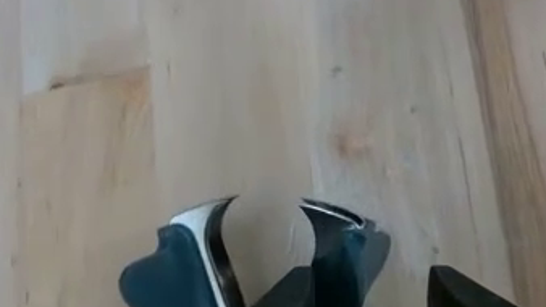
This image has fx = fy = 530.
1. From where the camera stands, is the surface at (506,20) or the surface at (73,188) closer?
surface at (506,20)
2. distance camera the surface at (540,228)
In cm, please. Round it.
11
3. What's the camera's distance to the surface at (50,29)? In cm, please. Round it.
17
4. Give me the depth of the surface at (205,112). In cm, please. Round it.
15
